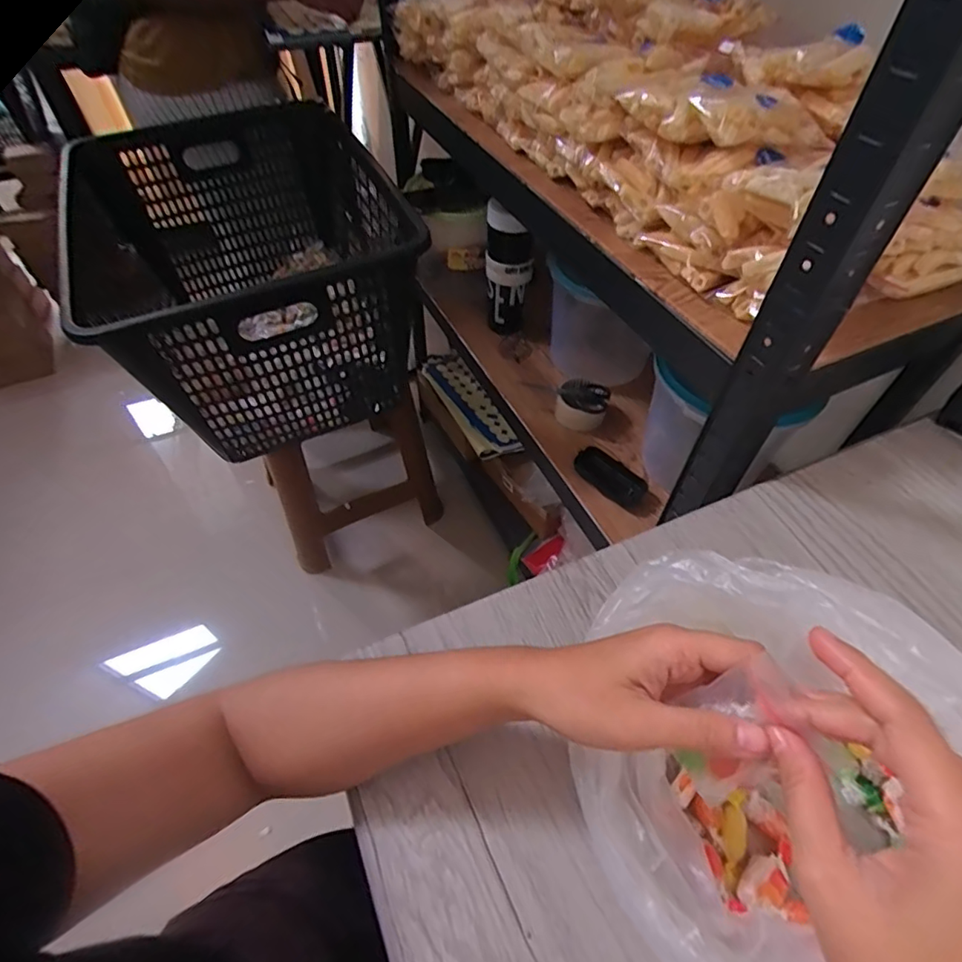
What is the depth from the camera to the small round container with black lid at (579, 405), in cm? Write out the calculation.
Opposite edges: (555, 405), (609, 405)
Physical size across the line of sight ~ 8.8 cm
Apparent size = 609 - 555 = 54 px
Focal length ~ 530 px
Distance from the camera = focal length * physical size / apparent size = 530 * 8.8 / 54 = 86.4 cm
